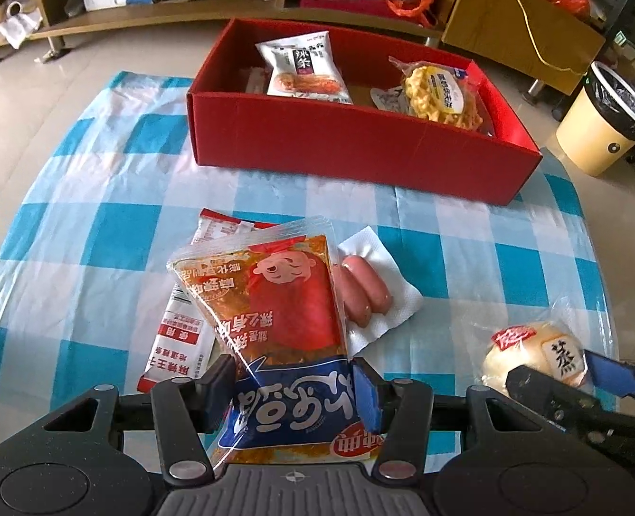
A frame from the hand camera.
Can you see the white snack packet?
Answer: Yes.
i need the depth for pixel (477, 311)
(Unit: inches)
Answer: 9.9 in.
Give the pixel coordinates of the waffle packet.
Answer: (438, 90)
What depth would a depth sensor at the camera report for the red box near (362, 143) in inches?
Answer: 9.9 in.
